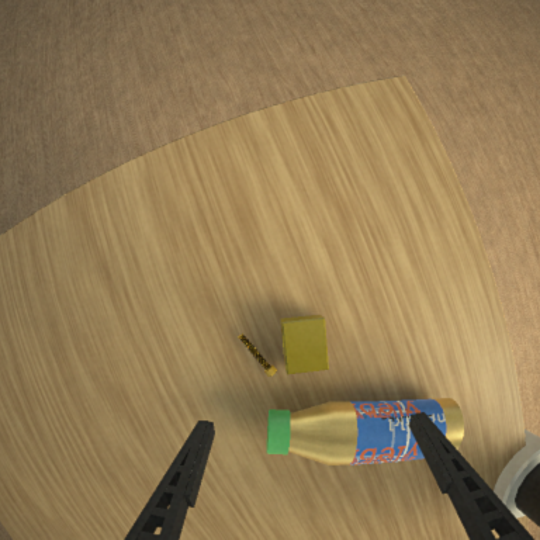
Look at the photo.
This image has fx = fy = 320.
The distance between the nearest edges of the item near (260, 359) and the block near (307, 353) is 0.6 cm.
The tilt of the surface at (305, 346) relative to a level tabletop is 0°.
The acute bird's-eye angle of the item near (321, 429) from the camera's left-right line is 5°.
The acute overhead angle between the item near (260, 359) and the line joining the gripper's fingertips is 52°.
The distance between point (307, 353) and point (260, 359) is 3.4 cm.
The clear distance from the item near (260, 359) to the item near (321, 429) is 2.2 cm.
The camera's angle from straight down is 3°.
